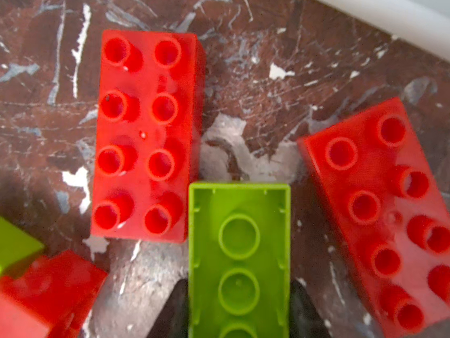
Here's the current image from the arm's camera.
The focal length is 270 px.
**Question:** Sweeping the red lego at (389, 216) closer to the green lego at (238, 214): fingers go on which side of the red lego at (389, 216), left or right, in the camera view?
**Answer:** right

**Question:** If I poke the right side of the green lego at (238, 214), as seen in the image, does it move closer to the red lego at (389, 216)?
**Answer:** no

